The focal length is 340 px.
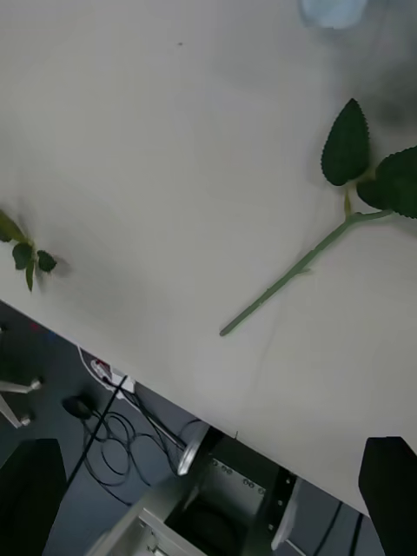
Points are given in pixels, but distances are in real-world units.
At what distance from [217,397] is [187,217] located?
0.658 feet

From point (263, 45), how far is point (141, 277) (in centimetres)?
24.1

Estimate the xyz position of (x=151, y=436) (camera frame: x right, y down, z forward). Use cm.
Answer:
(-25.7, 77.0, 166.2)

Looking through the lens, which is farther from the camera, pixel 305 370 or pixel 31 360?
pixel 31 360

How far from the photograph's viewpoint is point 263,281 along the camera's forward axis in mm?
308

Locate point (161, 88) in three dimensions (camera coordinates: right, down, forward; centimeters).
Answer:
(-3.7, -16.7, 29.6)

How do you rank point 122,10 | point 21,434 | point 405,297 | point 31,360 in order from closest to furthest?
point 405,297 < point 122,10 < point 31,360 < point 21,434

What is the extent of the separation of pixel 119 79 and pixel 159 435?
1626mm

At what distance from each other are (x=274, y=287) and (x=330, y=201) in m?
0.087

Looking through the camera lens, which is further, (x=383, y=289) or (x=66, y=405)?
(x=66, y=405)

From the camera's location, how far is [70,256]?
0.421 m

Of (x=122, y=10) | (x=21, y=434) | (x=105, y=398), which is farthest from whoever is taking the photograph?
(x=21, y=434)

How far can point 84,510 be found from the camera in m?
2.259

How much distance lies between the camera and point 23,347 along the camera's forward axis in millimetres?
1946

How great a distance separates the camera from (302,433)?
34.1 cm

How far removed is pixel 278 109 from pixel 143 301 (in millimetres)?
236

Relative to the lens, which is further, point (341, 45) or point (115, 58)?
point (115, 58)

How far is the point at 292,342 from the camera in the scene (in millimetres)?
314

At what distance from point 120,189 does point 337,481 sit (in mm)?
370

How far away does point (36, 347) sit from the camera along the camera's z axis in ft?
6.181

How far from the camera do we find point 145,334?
0.402m

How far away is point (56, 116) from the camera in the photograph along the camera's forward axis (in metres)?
0.362

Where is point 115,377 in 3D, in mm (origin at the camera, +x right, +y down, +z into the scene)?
(-420, 464, 1608)
